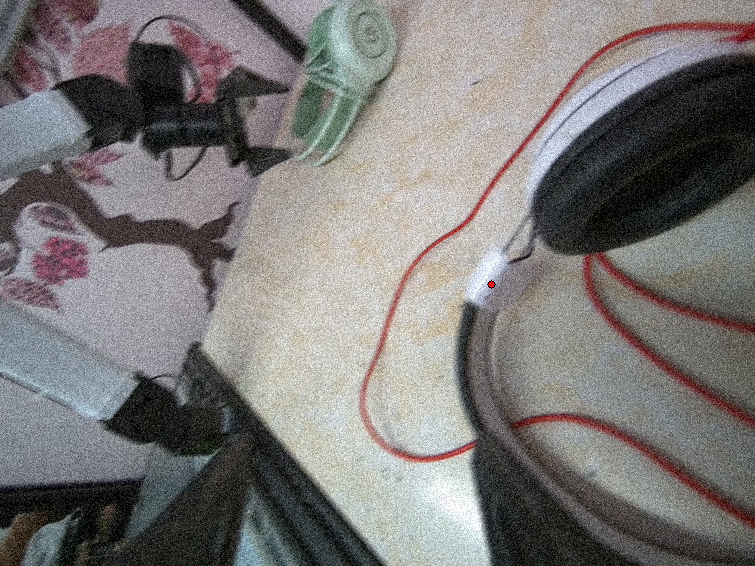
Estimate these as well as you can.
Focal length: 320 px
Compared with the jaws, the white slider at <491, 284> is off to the right.
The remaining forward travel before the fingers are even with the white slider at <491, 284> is 0.101 metres.
